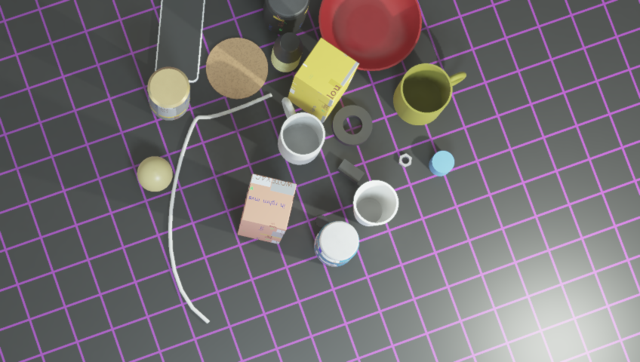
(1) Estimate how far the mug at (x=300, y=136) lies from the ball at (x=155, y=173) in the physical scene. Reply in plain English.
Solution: Roughly 0.25 m.
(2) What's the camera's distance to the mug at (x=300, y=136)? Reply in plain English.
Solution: Looks like 2.91 m.
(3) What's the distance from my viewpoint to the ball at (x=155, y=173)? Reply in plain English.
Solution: About 2.84 m.
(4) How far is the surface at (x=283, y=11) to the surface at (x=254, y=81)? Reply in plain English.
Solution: I'd say 0.16 m.
